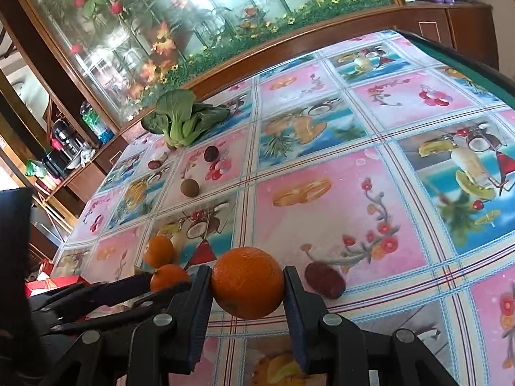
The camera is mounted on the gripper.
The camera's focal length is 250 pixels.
Prompt: i need the depth for the orange at 246,282
Response: 100 millimetres.

Prompt: Jaw opening for the orange at 246,282?
Response: 32 millimetres.

Prompt: What is the distance between the leafy green vegetable at 181,119 and the orange at 246,282, measured point to point?
Response: 360 millimetres.

